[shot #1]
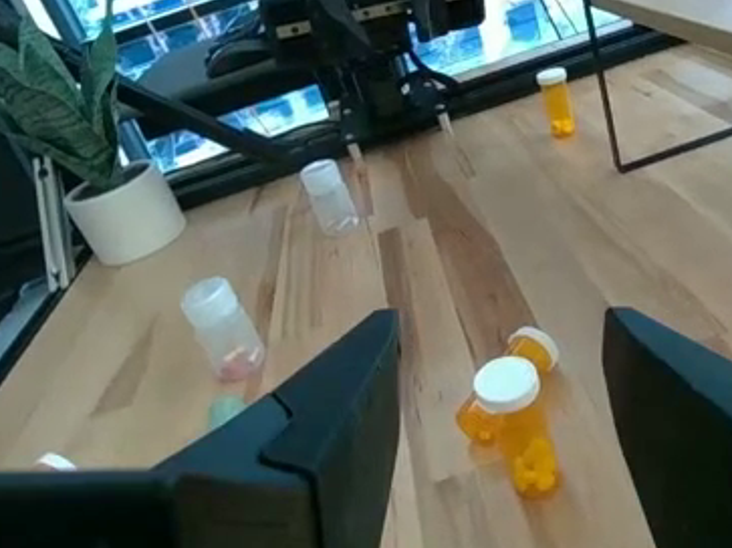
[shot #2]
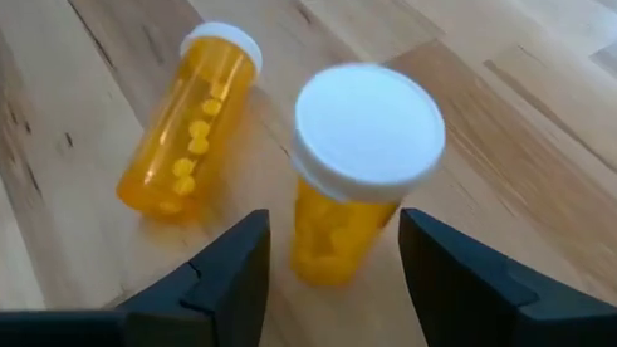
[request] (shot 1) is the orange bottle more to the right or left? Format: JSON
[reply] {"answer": "right"}
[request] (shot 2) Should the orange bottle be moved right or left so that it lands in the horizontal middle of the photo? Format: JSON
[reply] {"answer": "right"}
